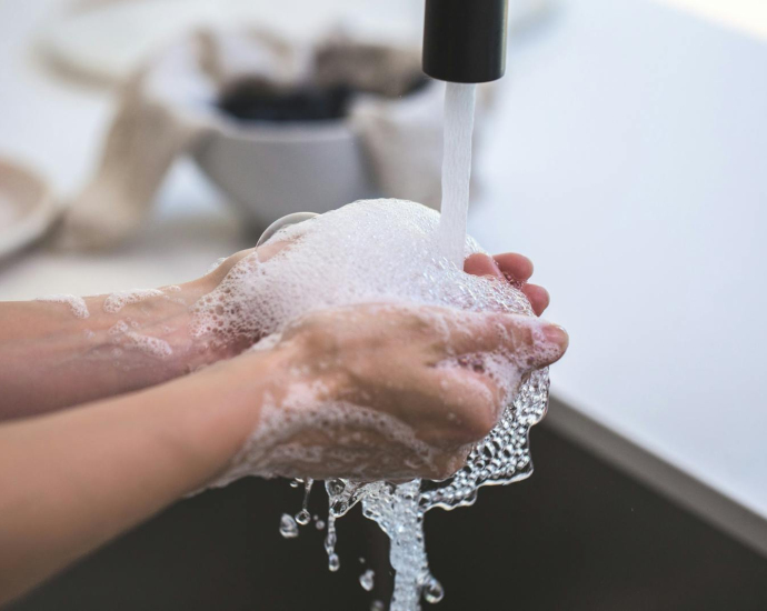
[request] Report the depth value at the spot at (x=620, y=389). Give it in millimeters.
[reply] approximately 957 millimeters
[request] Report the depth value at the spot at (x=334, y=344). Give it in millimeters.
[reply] approximately 689 millimeters
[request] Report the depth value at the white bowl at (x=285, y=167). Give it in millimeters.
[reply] approximately 1023 millimeters
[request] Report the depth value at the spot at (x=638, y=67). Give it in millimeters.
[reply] approximately 1290 millimeters
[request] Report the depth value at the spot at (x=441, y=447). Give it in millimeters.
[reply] approximately 702 millimeters
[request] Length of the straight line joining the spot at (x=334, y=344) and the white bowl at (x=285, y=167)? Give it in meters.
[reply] approximately 0.36 meters
